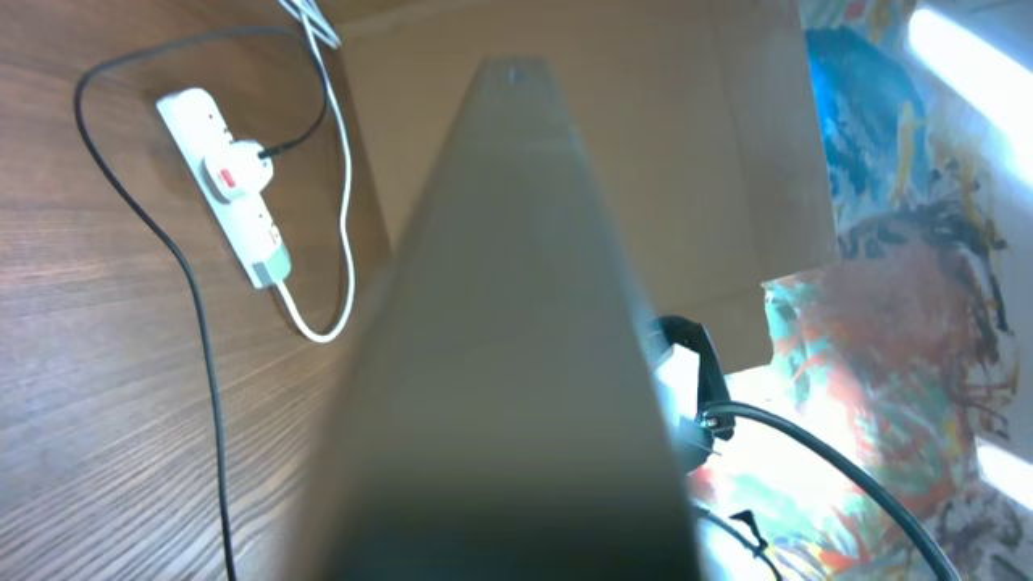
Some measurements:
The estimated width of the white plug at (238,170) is 2.2in.
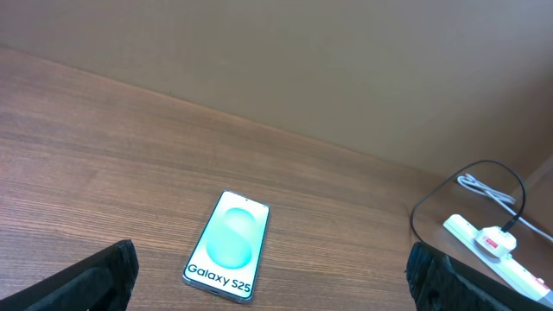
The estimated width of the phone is 2.7in.
